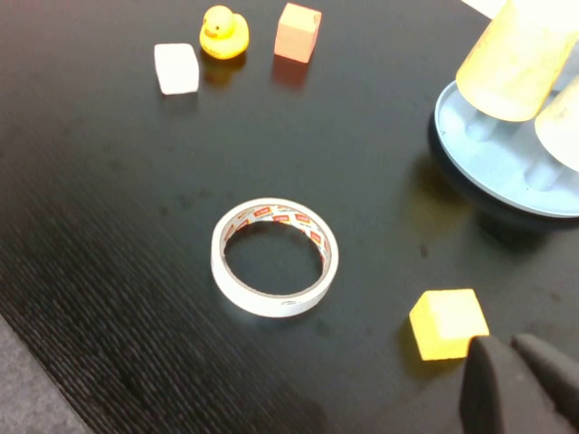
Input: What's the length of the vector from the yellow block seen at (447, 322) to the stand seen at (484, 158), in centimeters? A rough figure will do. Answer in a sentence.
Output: Taking depth into account, the yellow block seen at (447, 322) and the stand seen at (484, 158) are 19 centimeters apart.
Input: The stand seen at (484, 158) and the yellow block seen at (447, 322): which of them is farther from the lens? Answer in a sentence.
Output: Looking at the stand seen at (484, 158) and the yellow block seen at (447, 322), the one further back is the stand.
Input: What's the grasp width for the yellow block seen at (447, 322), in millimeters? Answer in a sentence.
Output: Width-wise, the yellow block seen at (447, 322) comes in at 46 millimeters.
